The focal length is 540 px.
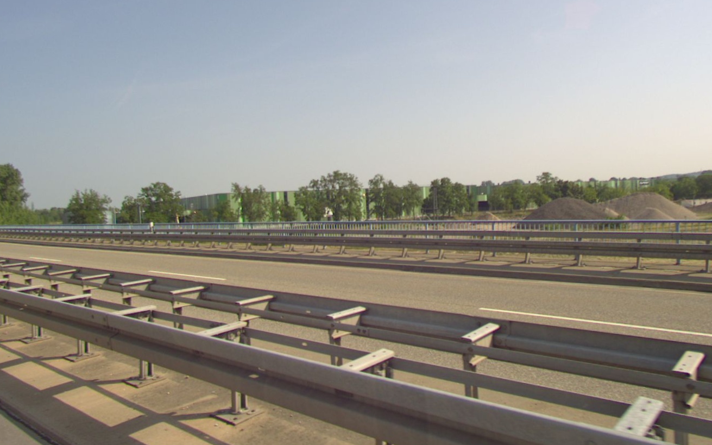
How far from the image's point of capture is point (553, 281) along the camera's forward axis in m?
12.3

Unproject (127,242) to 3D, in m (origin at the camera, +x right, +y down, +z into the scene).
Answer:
(-13.06, 1.12, 31.03)

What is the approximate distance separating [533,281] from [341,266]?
634 centimetres

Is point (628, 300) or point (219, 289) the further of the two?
point (219, 289)

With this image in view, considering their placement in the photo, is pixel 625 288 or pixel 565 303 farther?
pixel 625 288

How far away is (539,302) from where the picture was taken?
9680mm

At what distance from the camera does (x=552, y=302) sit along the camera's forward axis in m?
9.69

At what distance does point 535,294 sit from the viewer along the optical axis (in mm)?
10563

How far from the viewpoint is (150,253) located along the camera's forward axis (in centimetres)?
2545

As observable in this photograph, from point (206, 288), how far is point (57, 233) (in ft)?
94.7

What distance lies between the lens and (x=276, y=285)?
1288 cm

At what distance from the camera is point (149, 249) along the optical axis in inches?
1036

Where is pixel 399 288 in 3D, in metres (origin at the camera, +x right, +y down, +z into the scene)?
(0.96, 1.40, 11.93)

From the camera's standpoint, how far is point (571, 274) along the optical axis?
40.6 feet

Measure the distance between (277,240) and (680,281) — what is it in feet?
43.7

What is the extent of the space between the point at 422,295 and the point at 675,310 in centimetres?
440

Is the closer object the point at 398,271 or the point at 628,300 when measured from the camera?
the point at 628,300

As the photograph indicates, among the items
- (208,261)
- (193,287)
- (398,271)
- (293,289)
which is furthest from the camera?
(208,261)

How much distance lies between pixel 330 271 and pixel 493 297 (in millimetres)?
6384

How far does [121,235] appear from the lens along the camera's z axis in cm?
2948

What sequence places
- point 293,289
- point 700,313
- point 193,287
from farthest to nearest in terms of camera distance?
1. point 193,287
2. point 293,289
3. point 700,313

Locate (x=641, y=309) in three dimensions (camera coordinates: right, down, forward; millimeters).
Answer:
(4608, 1369, 8761)

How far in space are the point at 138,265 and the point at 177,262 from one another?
1.37 metres
